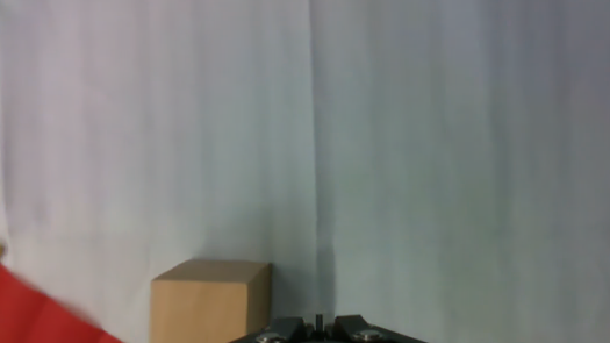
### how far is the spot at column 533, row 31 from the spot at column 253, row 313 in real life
Straight line: 25.6 cm.

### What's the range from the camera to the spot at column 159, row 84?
Its depth is about 37.1 cm.

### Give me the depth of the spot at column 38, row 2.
Close to 37.9 cm.

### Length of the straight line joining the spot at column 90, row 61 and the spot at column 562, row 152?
Close to 32.9 cm.

